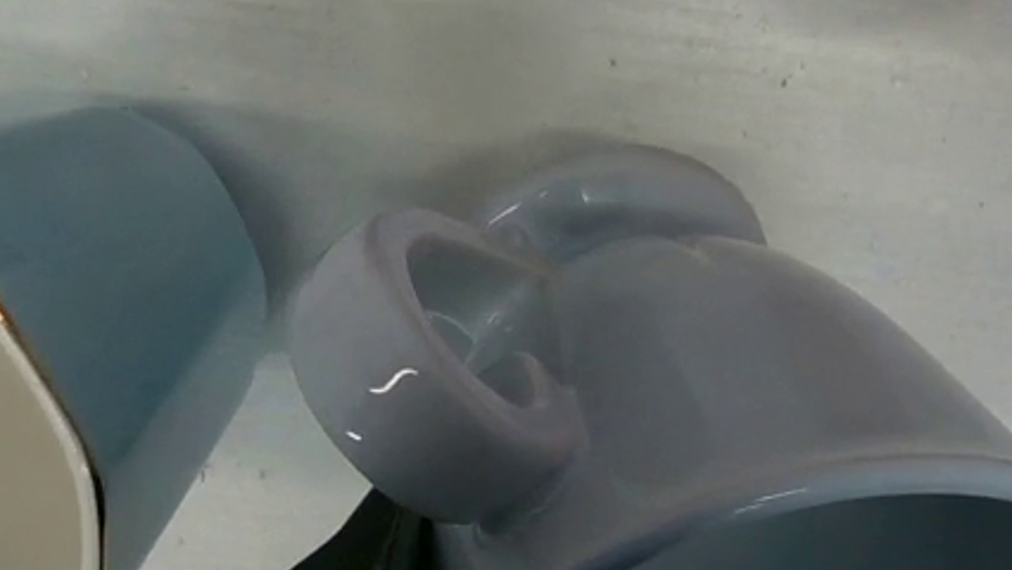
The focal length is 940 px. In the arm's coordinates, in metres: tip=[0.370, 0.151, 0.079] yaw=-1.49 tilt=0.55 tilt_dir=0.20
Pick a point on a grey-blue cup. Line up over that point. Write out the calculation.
Grey-blue cup: pixel (15, 281)
Going straight down, the gripper lands at: (461, 442)
Error right in the picture ≈ -0.047 m
Error up in the picture ≈ 0.037 m
Picture right, in the arm's axes = (cos(yaw), sin(yaw)) = (cos(-1.49), sin(-1.49)) = (0.081, -0.997)
Picture up, in the arm's axes = (-sin(yaw), cos(yaw)) = (0.997, 0.081)
Move = error right · picture right + error up · picture up = -0.047 · (0.081, -0.997) + 0.037 · (0.997, 0.081) = (0.033, 0.050) m
Goal = tip + move = (0.370, 0.151) + (0.033, 0.050) = (0.403, 0.201) m
Length of the move = √(0.033² + 0.050²) = 0.060 m
Lined up already (within 0.02 m)? 0.060 ≥ 0.02, so no
